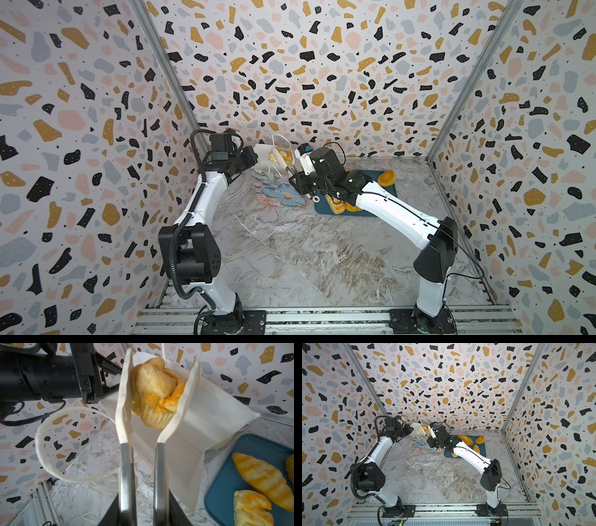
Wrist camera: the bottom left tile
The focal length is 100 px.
forward gap from the jaw tips along the approach axis to the bread located at <155, 390>: 1.8 in
the bread located at <155, 390> horizontal offset from tool tip: right: 0.5 in
